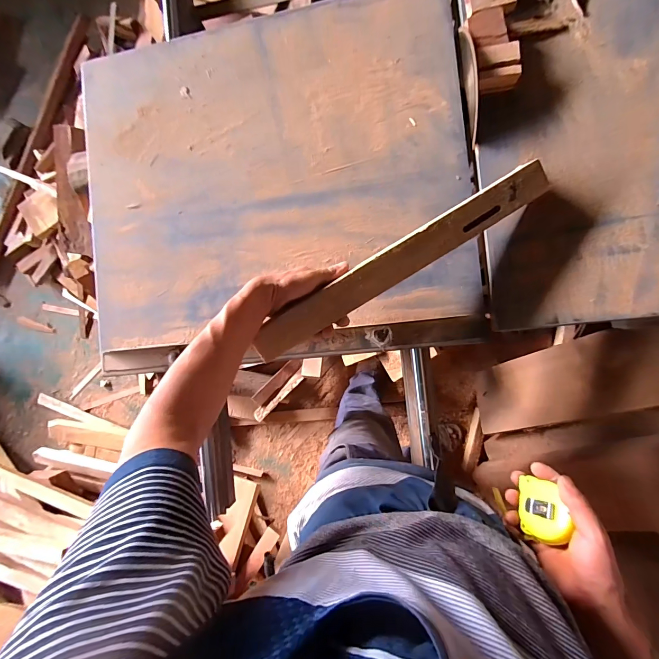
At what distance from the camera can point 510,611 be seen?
0.273 m

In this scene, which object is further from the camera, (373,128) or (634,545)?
(634,545)

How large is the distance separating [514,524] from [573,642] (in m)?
0.182

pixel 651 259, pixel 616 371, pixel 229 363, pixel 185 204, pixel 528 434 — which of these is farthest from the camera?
pixel 528 434

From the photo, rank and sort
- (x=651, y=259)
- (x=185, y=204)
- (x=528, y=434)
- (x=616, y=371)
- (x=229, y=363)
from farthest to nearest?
1. (x=528, y=434)
2. (x=616, y=371)
3. (x=185, y=204)
4. (x=651, y=259)
5. (x=229, y=363)

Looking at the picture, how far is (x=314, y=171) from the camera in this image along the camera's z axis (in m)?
0.619

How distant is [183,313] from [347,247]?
32.5 centimetres

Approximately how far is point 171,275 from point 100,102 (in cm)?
38.0

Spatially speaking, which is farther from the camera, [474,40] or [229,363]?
[474,40]

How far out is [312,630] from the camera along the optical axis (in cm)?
20.4

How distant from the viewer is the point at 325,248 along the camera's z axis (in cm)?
61.0

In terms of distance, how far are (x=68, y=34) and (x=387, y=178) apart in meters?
1.840

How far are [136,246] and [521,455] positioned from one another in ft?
3.975

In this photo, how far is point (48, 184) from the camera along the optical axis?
1294 mm

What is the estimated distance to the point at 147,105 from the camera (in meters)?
0.667

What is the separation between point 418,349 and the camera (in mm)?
623

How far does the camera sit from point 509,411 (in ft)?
3.649

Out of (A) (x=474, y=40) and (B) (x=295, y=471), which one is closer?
(A) (x=474, y=40)

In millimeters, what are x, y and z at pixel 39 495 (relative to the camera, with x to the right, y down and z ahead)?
(-1045, 600, 1242)

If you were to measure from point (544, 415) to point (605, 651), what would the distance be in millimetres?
793

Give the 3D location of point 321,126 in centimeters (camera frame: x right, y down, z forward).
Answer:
(-1.4, -36.4, 61.6)

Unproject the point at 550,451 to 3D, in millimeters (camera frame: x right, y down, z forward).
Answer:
(666, 369, 1035)

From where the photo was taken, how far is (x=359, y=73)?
0.603 meters
